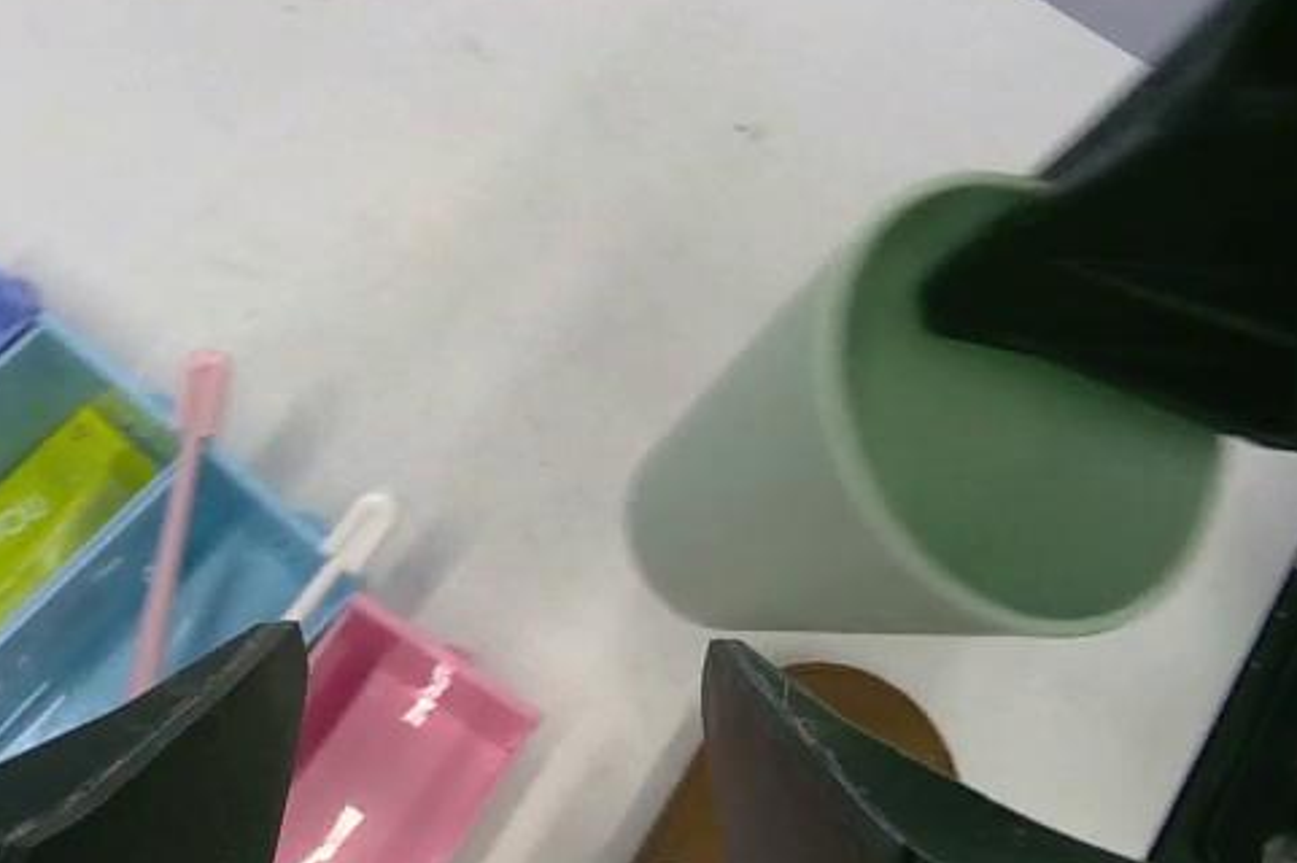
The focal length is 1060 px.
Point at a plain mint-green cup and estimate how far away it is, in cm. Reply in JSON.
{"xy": [1020, 467], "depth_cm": 23.2}
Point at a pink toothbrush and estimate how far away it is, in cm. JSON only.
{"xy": [206, 368], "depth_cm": 34.4}
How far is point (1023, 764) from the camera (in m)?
0.427
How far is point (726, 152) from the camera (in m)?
0.511
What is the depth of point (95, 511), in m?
0.386
